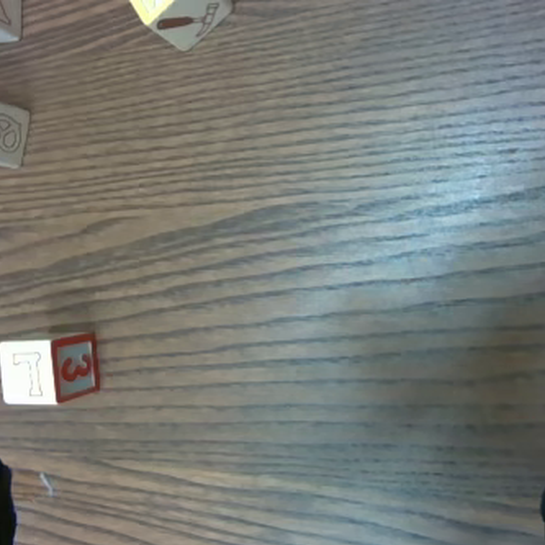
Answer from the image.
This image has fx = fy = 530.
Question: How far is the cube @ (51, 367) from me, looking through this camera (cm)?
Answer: 23.4

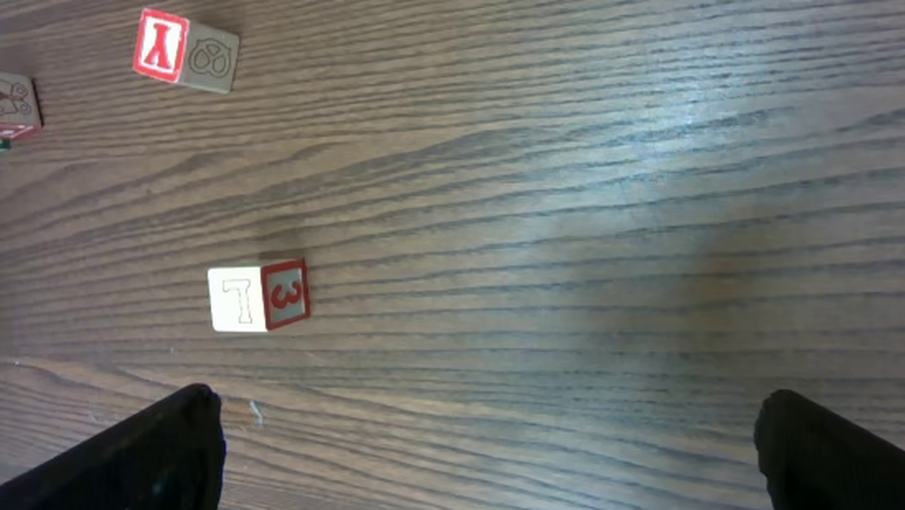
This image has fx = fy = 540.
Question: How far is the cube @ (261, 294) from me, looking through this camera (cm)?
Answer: 23.4

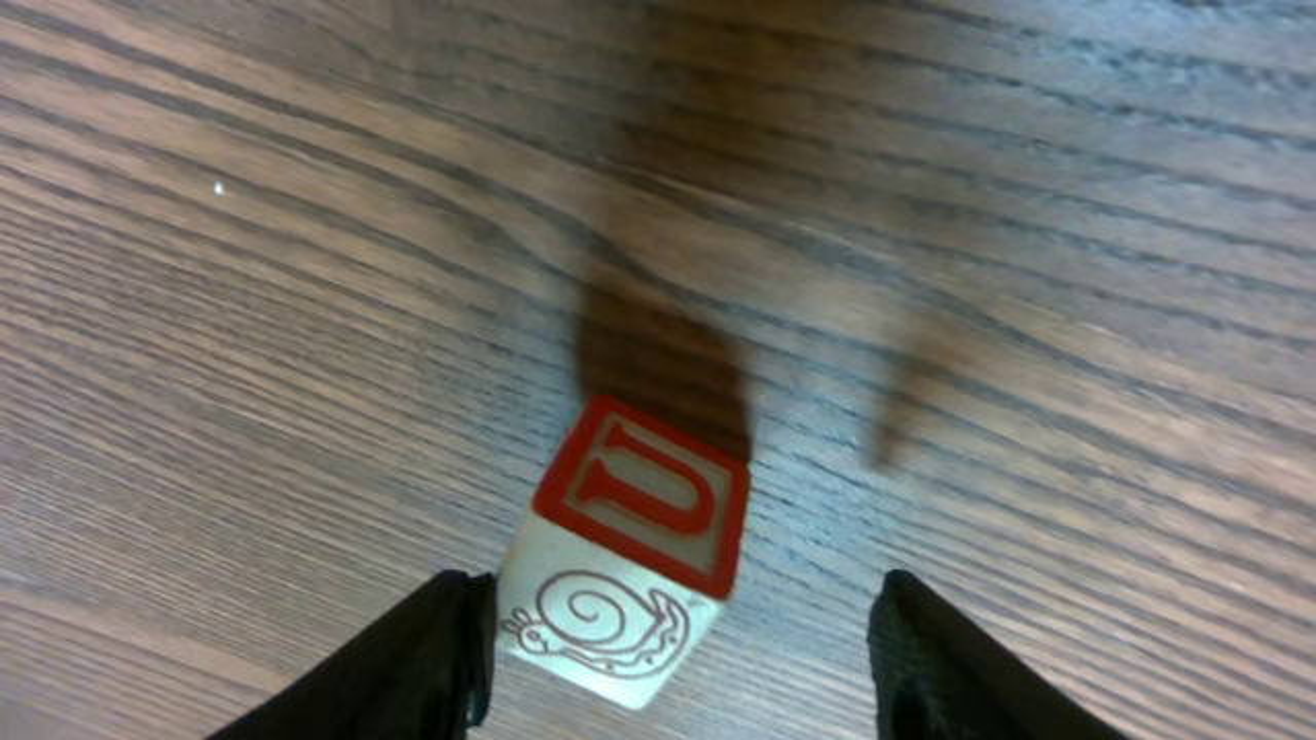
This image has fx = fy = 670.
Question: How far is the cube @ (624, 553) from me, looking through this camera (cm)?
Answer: 9.1

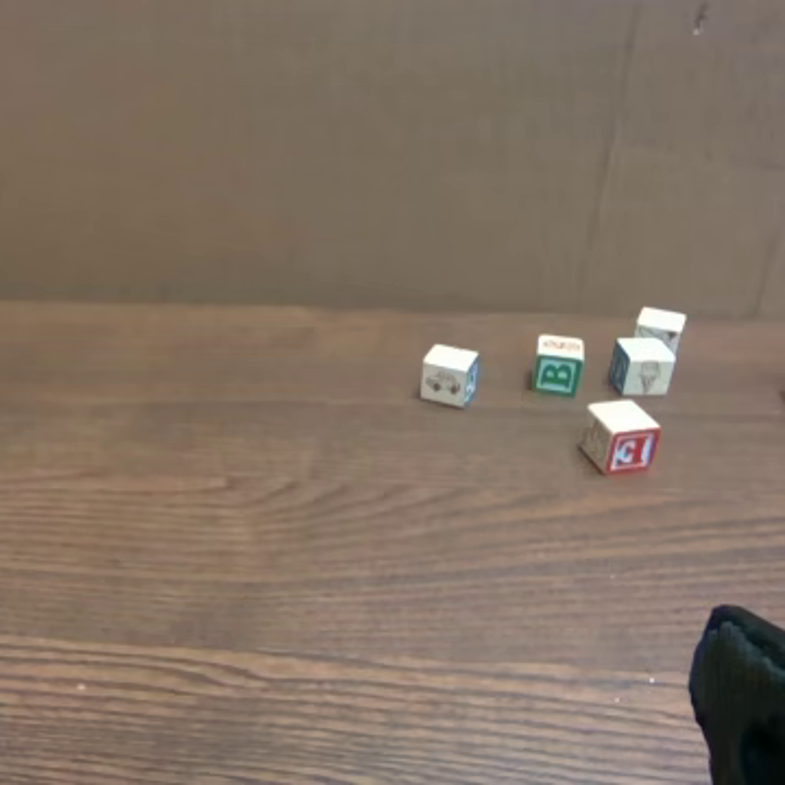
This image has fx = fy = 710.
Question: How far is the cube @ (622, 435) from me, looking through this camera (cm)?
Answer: 39.5

